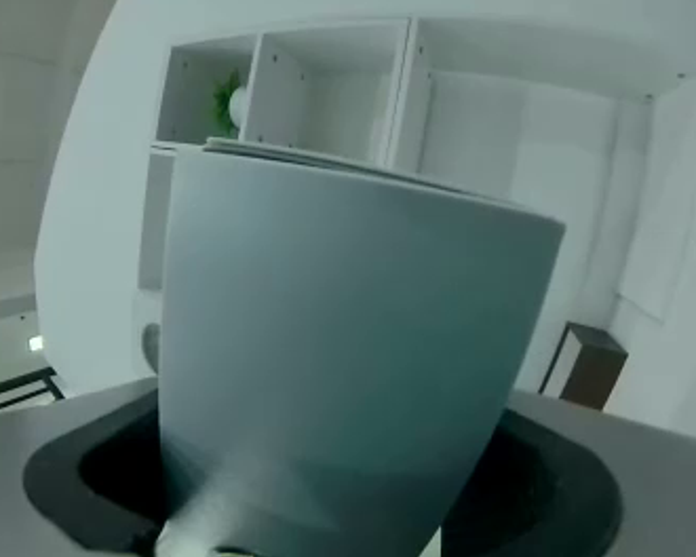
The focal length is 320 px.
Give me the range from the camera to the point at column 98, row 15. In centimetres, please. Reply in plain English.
Close to 189.1cm.
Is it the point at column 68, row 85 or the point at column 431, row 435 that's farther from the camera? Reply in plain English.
I think the point at column 68, row 85.
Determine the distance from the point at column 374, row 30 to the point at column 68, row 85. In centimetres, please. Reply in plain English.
I get 346.1cm.
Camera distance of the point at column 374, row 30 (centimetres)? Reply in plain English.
Close to 46.4cm.
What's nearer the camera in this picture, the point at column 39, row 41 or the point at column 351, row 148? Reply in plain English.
The point at column 351, row 148, I think.
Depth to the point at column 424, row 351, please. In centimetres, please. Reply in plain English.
It's about 7.1cm away.
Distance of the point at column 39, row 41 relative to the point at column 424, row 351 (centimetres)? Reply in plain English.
Roughly 372.9cm.
